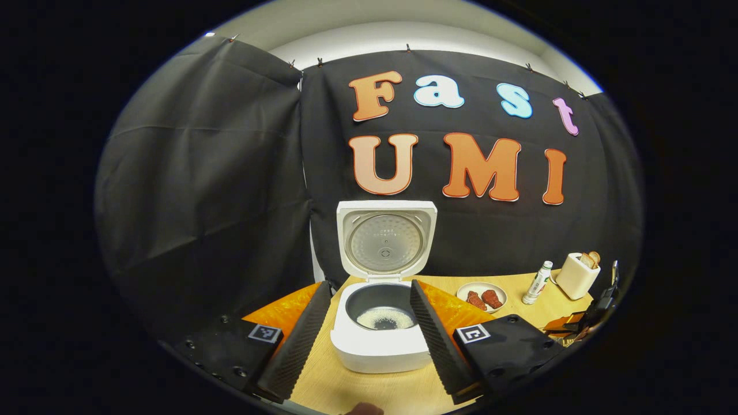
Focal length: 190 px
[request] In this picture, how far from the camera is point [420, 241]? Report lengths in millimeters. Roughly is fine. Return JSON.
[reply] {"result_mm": 456}
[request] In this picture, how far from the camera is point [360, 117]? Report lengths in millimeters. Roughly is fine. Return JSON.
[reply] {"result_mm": 813}
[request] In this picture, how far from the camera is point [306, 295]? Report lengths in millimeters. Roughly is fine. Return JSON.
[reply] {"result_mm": 116}
